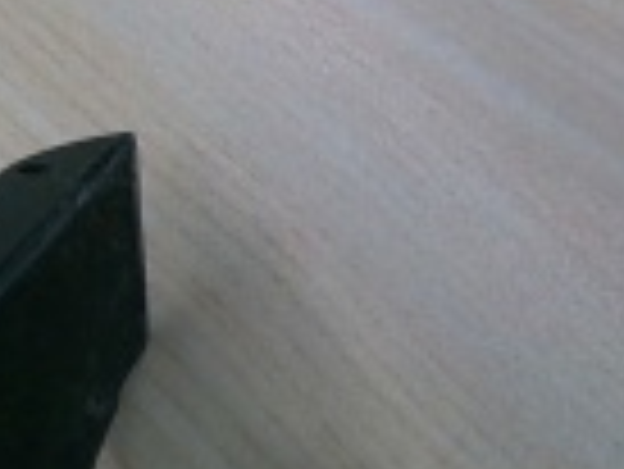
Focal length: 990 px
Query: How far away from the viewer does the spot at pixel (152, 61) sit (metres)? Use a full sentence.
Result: The depth of the spot at pixel (152, 61) is 0.121 metres.
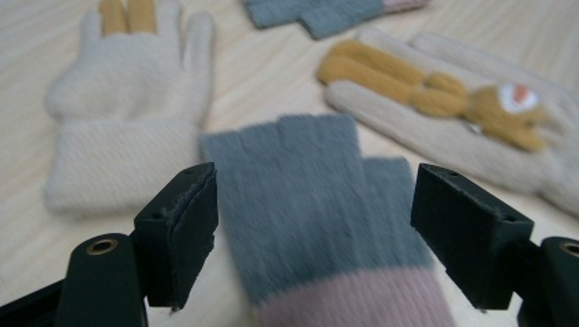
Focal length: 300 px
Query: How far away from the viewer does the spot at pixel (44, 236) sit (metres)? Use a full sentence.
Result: The depth of the spot at pixel (44, 236) is 0.155 metres.
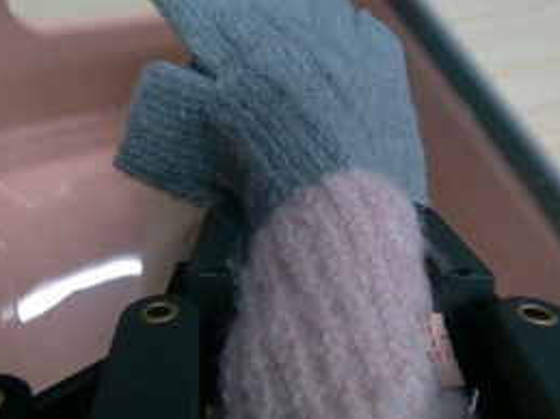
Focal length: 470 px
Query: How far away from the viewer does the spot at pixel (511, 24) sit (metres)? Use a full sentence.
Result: The depth of the spot at pixel (511, 24) is 0.347 metres.
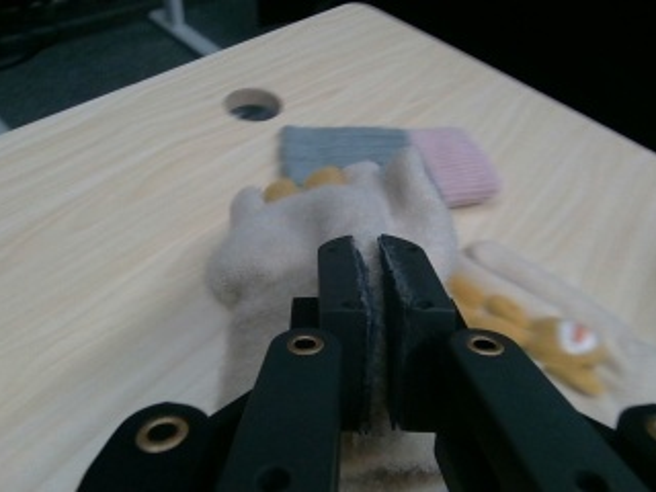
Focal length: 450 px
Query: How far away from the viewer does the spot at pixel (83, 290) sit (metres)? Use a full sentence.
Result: The depth of the spot at pixel (83, 290) is 0.254 metres.
